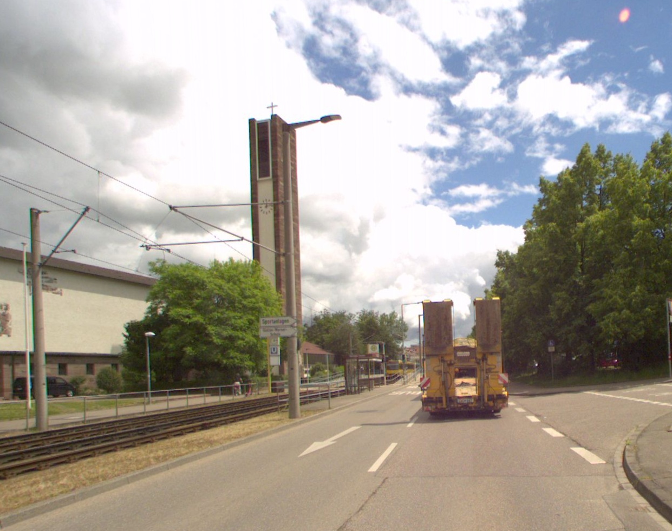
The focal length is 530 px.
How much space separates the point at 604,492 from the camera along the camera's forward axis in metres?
5.25

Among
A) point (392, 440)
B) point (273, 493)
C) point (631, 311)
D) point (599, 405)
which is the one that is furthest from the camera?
point (631, 311)

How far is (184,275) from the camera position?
44518 millimetres

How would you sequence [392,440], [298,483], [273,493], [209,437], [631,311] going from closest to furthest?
[273,493] < [298,483] < [392,440] < [209,437] < [631,311]

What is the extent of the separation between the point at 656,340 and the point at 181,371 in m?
35.7

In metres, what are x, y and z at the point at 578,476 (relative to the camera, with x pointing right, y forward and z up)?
(3.27, 6.32, -2.78)

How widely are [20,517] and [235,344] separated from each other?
120 ft

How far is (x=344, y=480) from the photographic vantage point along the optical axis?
702 centimetres

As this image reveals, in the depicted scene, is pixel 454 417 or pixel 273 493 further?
pixel 454 417

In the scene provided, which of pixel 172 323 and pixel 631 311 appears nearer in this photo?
pixel 631 311

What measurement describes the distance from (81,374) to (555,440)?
58901 millimetres

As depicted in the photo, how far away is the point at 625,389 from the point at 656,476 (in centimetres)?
1678

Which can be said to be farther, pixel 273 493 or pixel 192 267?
pixel 192 267

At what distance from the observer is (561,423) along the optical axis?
11906 mm

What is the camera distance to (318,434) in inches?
489

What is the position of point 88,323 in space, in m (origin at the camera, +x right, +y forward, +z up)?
(-28.22, 69.57, -7.32)

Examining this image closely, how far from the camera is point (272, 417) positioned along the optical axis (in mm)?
18497

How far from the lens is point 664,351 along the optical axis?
27.2 metres

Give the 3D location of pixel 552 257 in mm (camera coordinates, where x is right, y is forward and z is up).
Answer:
(13496, 31479, 691)

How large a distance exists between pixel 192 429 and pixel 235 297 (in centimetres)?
2804

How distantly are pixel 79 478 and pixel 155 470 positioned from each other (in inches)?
38.6

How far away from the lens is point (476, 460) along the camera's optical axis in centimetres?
776

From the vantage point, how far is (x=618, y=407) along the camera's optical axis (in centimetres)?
1349
